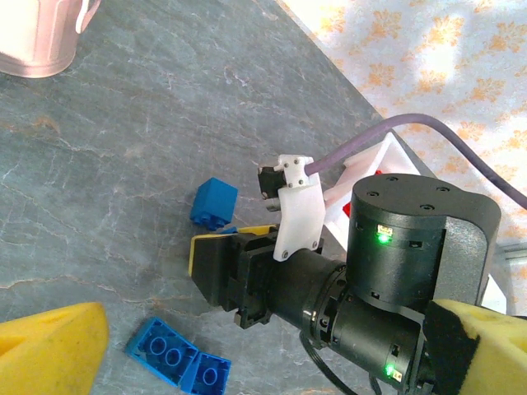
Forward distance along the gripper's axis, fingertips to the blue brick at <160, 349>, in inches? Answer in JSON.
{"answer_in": 4.3}
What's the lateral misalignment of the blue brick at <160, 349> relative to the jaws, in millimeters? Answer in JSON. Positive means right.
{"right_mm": -82}
